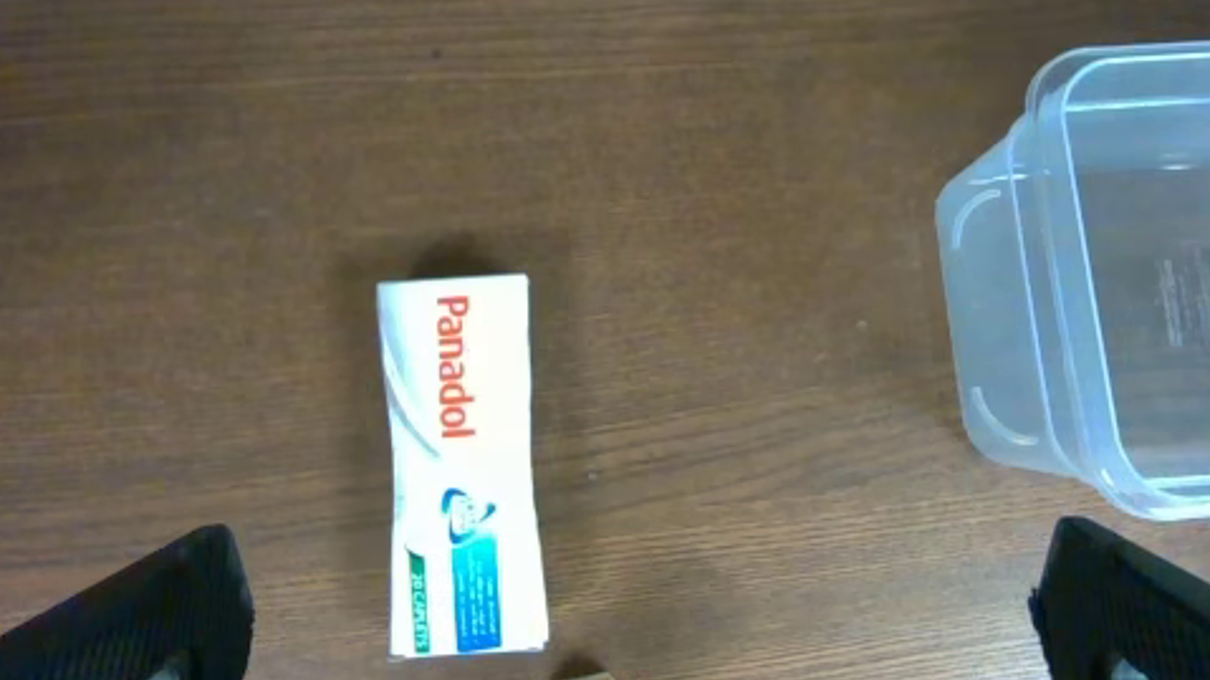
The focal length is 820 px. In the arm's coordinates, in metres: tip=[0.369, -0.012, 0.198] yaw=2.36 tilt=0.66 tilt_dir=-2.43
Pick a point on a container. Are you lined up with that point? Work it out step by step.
Container: at (1196, 226)
Spot straight below the gripper: (608, 487)
Gap right in the picture ≈ 0.239 m
Gap up in the picture ≈ 0.106 m
Picture right, in the arm's axes = (cos(yaw), sin(yaw)) = (cos(2.36), sin(2.36)) = (-0.710, 0.704)
Picture up, in the arm's axes = (-sin(yaw), cos(yaw)) = (-0.704, -0.710)
Move = gap right × picture right + gap up × picture up = 0.239 × (-0.710, 0.704) + 0.106 × (-0.704, -0.710) = (-0.244, 0.093) m
New position = tip + move = (0.369, -0.012) + (-0.244, 0.093) = (0.125, 0.081) m
Length of the move = √((-0.244)² + 0.093²) = 0.261 m
Lined up (within 0.02 m)? 0.261 ≥ 0.02, so no
